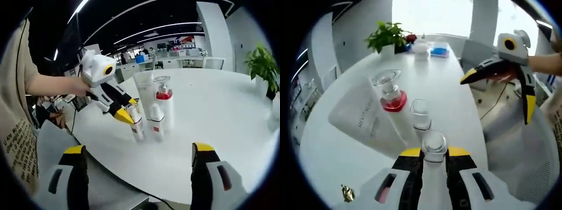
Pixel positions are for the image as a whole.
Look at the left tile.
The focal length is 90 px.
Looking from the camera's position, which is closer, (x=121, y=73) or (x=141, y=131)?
(x=141, y=131)

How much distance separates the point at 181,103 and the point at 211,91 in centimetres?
22.1

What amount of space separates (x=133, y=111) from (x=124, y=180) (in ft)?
0.582

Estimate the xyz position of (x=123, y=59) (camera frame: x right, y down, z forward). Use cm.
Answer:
(-82.3, -235.6, 434.0)

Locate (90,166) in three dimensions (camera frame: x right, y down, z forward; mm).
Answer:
(-168, 212, 232)

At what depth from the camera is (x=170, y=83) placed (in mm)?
622

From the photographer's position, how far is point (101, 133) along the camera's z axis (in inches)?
13.69

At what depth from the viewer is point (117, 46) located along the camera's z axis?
4770mm

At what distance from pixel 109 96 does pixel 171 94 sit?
0.155 m

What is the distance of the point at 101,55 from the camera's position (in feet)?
0.592

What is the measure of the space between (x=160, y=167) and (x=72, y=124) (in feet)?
1.844

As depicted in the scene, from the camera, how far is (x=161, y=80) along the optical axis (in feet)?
0.690

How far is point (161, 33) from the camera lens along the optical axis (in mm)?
4177

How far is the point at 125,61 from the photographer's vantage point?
4323 mm

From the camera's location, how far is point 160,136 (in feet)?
0.788

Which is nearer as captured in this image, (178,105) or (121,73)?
(178,105)

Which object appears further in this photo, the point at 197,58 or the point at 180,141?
the point at 197,58
